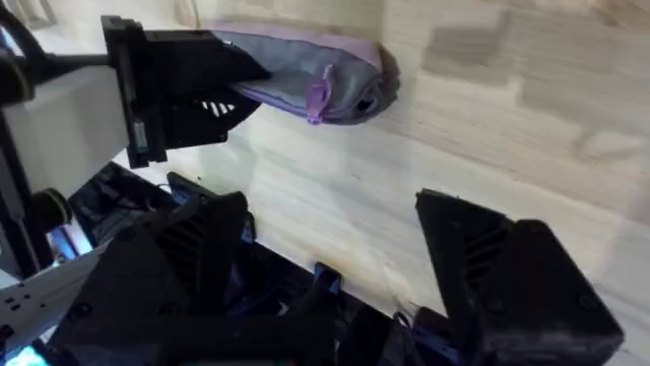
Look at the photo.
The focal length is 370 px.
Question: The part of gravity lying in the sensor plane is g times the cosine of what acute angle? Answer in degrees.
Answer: 41

